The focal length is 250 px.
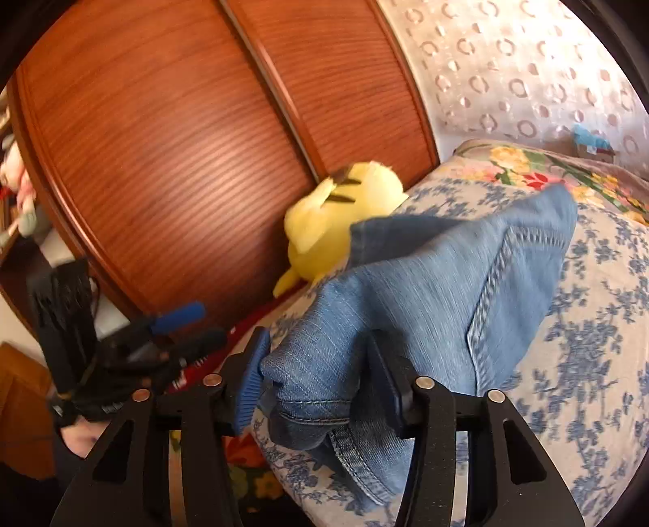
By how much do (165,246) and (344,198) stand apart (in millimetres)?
512

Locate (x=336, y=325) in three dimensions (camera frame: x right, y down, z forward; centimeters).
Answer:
(0.9, 2.5, 11.0)

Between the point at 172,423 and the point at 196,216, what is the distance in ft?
2.171

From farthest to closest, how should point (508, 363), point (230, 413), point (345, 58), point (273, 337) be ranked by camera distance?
point (345, 58) > point (273, 337) > point (508, 363) > point (230, 413)

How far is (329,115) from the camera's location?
71.6 centimetres

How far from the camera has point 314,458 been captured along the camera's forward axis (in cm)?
15.9

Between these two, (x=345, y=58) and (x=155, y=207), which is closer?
(x=155, y=207)

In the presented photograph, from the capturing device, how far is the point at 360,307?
11.4 centimetres

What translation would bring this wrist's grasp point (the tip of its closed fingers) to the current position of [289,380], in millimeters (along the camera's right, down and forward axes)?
(-13, 8, -36)

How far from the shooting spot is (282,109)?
63.5cm

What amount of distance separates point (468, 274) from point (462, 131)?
216.7 cm

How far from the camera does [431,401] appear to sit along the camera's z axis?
0.065 metres

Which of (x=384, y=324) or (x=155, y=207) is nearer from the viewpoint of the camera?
(x=384, y=324)

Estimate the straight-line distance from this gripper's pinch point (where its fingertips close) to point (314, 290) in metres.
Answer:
0.190

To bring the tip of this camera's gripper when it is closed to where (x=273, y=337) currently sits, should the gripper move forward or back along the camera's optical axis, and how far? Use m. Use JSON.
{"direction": "forward", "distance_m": 0.156}

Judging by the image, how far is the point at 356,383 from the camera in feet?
0.348

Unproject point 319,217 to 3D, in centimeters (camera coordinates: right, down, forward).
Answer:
(0.5, -12.6, 61.3)

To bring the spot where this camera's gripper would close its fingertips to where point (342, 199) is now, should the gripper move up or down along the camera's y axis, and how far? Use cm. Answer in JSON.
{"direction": "up", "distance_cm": 22.5}

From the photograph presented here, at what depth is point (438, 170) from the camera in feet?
3.000

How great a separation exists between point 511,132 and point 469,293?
204.1 cm

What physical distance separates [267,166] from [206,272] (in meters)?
0.364

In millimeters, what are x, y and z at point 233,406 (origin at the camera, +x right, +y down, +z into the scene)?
(-27, 44, 68)

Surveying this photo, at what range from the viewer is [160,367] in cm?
13.0

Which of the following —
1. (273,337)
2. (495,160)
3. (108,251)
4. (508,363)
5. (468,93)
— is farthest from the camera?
(468,93)

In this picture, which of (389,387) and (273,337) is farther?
(273,337)

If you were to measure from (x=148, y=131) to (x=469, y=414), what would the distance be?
2.501ft

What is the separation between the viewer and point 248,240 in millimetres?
733
